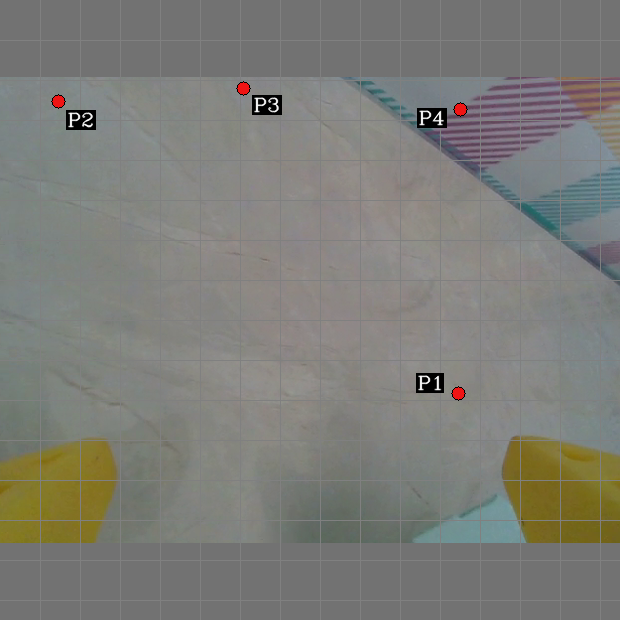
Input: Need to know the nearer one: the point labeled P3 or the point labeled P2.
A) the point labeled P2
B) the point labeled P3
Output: A
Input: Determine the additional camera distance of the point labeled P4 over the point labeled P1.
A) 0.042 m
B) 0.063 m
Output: A
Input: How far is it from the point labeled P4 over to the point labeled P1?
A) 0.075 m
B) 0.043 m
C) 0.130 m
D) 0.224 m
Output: D
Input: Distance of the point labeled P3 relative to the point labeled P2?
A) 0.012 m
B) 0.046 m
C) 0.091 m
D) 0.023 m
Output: C
